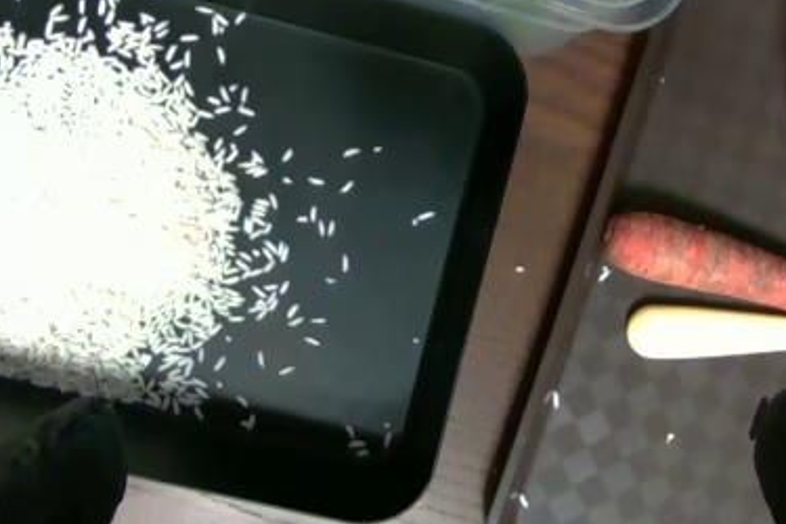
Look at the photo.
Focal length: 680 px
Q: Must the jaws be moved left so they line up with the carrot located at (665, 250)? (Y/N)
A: N
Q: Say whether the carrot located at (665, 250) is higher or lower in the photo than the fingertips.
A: higher
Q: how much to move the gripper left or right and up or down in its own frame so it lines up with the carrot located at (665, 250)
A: right by 9.1 centimeters, down by 6.8 centimeters
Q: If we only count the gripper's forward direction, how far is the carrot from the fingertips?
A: 16.0 centimeters
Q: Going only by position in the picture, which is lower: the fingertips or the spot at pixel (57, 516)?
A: the spot at pixel (57, 516)
